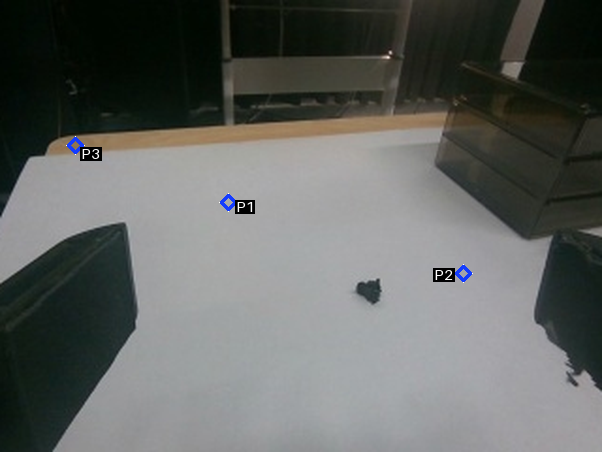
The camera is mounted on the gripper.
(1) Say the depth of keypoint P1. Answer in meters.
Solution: ~0.340 meters
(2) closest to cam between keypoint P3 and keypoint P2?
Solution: keypoint P2
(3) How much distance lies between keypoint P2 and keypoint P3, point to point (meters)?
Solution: ~0.425 meters
